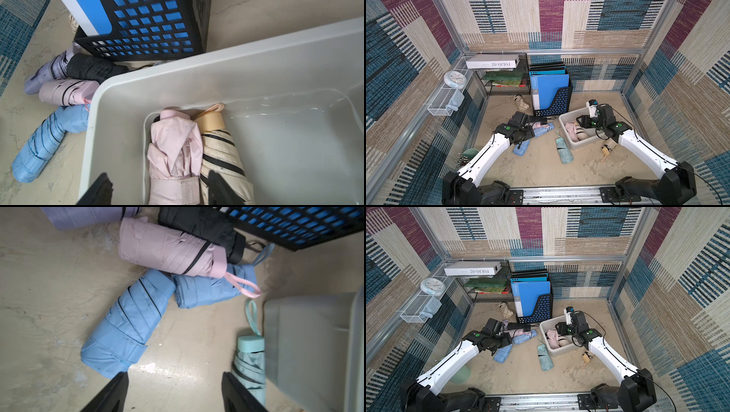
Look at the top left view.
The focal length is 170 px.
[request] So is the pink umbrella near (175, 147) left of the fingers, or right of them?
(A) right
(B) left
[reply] (A)
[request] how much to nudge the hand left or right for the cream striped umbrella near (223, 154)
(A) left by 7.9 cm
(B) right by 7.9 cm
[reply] (B)
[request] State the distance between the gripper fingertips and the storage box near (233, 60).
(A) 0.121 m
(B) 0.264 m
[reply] (A)
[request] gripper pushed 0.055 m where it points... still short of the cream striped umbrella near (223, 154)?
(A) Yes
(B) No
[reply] (A)
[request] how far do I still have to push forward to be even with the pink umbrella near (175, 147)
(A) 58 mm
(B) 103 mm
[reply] (B)
